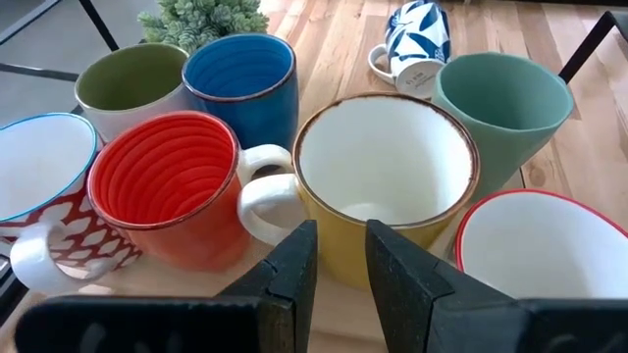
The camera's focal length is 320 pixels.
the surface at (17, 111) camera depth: 183.3 cm
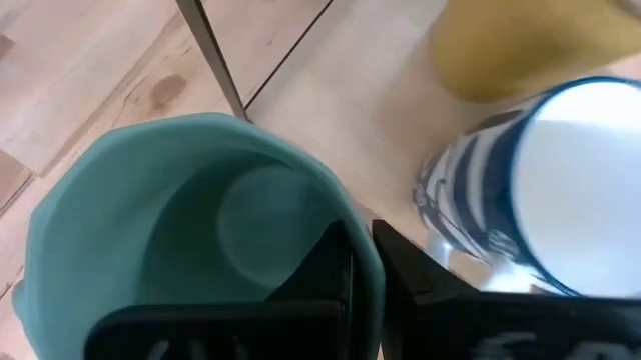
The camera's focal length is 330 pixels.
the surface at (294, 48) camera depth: 21.6 cm
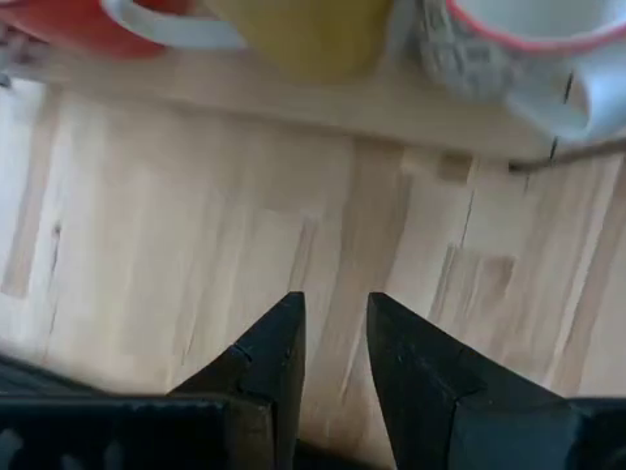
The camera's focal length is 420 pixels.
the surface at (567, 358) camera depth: 27.8 cm
